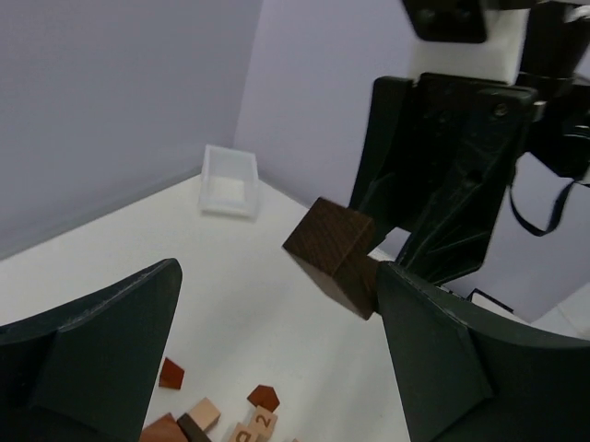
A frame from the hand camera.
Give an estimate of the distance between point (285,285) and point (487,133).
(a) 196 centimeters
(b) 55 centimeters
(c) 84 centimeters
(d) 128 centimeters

b

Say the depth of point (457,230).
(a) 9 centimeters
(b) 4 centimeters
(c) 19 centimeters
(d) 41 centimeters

c

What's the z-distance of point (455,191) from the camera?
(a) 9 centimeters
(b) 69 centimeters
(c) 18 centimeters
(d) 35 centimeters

c

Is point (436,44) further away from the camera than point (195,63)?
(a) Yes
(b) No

b

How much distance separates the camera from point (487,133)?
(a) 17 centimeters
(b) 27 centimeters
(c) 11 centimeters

a

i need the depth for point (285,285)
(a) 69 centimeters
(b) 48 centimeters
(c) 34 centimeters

a

